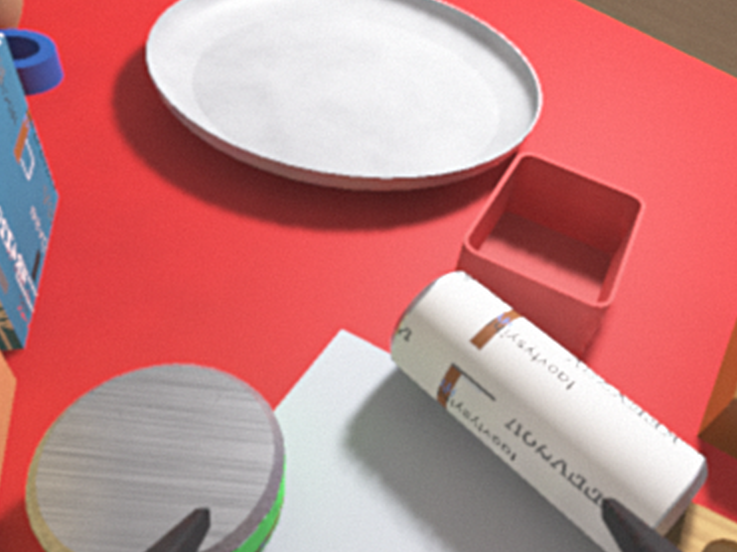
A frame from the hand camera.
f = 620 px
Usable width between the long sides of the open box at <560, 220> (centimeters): 7.3
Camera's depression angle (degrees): 46
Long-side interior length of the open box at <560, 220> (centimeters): 9.7
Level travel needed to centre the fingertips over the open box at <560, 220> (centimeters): 20.6
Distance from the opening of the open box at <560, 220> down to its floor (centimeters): 4.4
